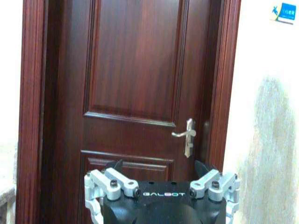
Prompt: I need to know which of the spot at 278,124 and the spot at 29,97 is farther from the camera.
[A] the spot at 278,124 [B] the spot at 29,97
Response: [A] the spot at 278,124

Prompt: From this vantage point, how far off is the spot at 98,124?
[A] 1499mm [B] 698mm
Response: [B] 698mm

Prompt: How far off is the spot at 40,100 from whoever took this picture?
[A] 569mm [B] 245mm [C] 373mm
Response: [A] 569mm

